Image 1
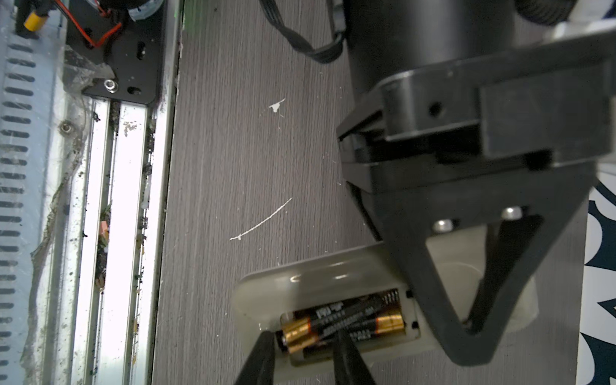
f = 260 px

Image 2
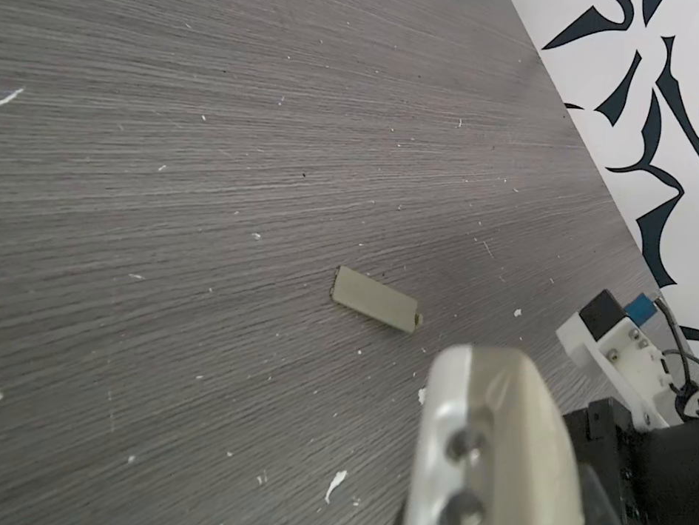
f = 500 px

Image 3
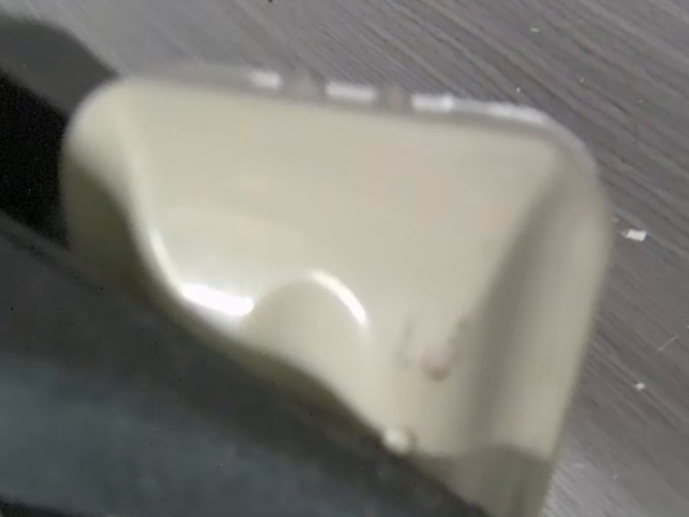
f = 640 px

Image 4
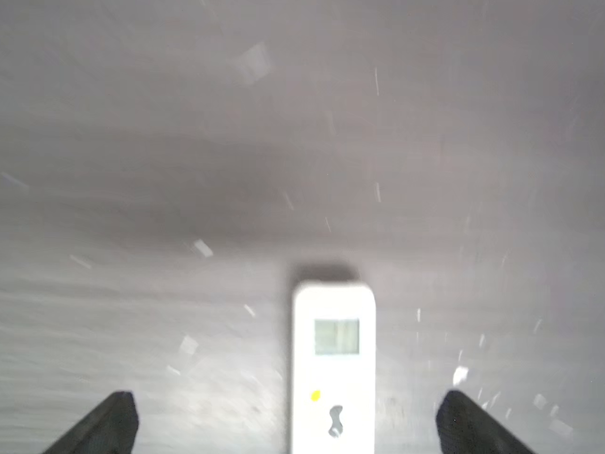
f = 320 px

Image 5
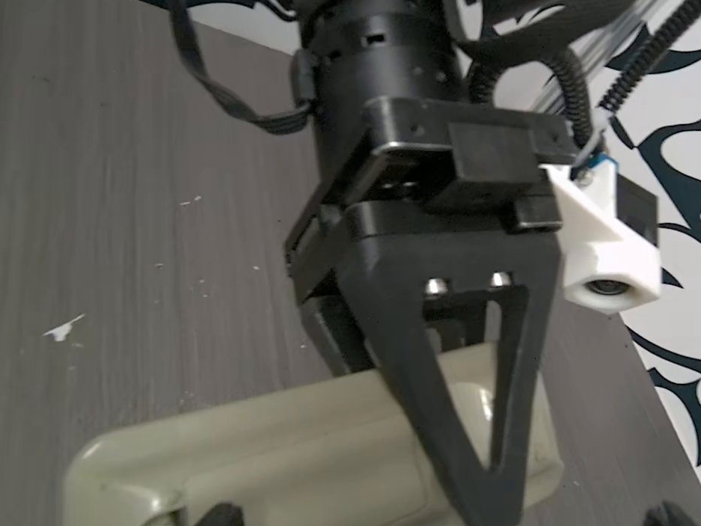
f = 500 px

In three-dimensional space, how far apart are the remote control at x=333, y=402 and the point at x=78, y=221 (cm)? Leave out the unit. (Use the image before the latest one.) 18.5
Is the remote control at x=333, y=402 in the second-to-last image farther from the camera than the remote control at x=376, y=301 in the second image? no
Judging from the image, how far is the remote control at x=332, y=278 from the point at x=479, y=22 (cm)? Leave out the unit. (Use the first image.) 9.5
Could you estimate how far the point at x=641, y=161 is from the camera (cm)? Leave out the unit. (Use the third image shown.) 21.5
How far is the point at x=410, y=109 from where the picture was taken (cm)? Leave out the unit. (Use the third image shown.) 5.3
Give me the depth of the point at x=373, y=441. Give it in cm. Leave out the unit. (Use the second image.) 28.5
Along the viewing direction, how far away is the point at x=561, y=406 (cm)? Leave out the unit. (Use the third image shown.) 5.5
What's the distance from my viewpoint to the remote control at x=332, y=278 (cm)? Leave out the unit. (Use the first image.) 10.6
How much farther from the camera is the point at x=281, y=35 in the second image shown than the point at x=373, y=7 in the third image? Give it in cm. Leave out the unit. 10.7
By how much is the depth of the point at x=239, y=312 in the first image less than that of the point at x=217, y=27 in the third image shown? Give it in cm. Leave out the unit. 19.4
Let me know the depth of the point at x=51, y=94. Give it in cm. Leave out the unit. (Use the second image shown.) 27.0
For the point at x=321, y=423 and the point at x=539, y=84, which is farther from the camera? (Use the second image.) point at x=539, y=84
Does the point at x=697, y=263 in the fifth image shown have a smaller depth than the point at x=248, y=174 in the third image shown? no
